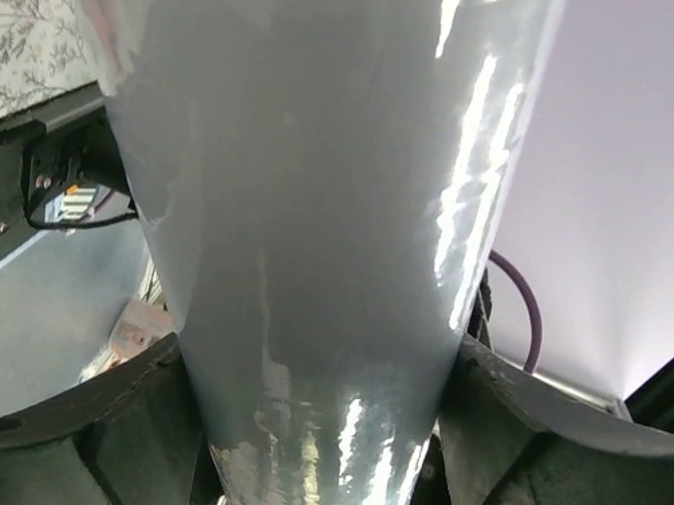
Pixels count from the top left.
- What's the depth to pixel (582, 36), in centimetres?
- ~66.1 cm.
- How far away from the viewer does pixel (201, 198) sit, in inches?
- ~2.8 in.
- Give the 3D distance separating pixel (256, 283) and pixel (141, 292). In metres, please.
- ~1.004 m.
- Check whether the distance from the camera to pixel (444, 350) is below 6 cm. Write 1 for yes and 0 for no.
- 0
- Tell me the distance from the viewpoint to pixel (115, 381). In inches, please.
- ~3.5 in.
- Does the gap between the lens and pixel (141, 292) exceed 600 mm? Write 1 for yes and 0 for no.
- 1
